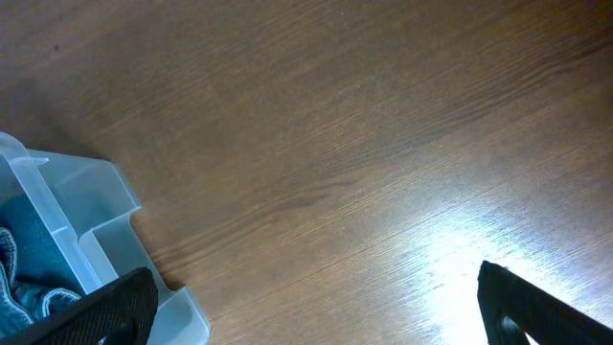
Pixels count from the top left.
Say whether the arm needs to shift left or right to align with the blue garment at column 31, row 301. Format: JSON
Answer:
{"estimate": "left"}
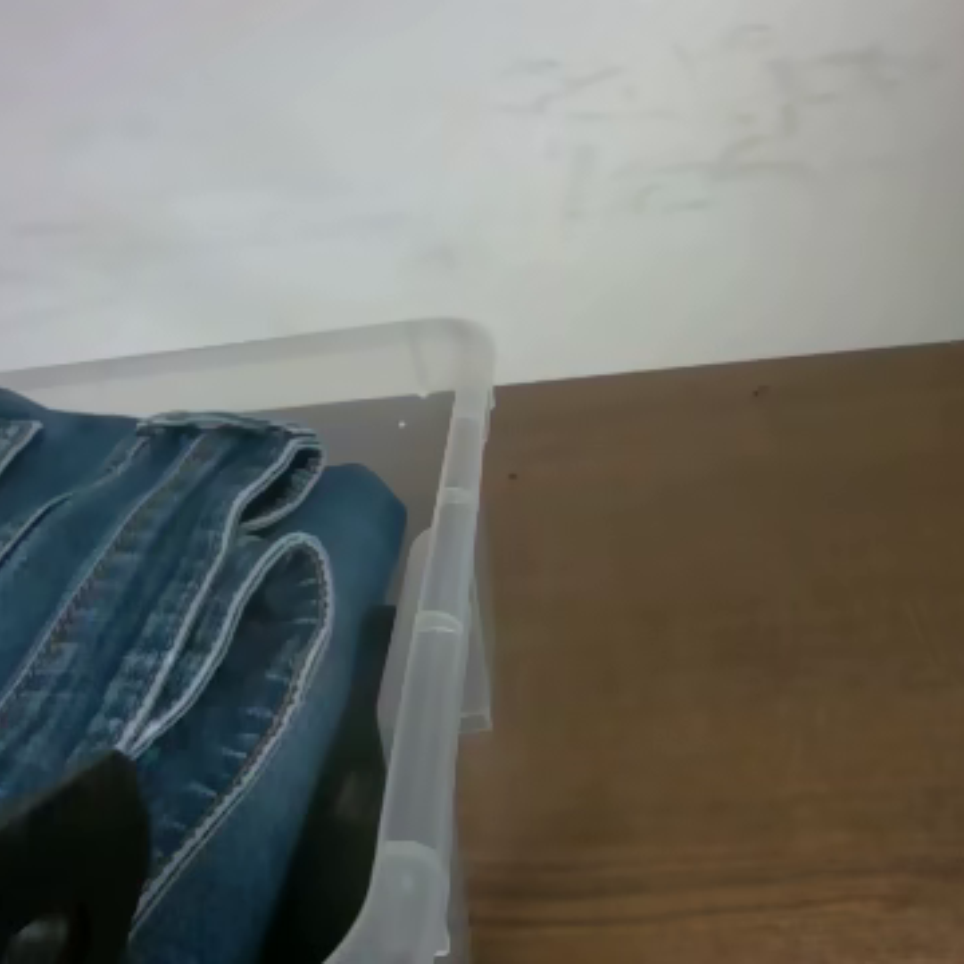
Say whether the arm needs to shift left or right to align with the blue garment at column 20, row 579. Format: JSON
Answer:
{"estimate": "left"}
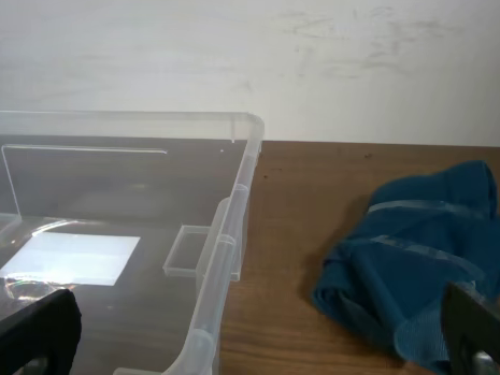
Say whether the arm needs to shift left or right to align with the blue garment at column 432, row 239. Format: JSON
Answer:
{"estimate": "right"}
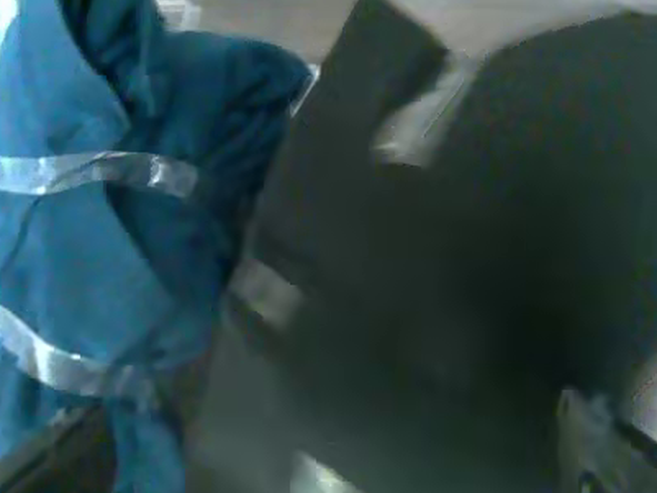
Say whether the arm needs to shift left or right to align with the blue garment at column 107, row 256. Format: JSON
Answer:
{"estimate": "left"}
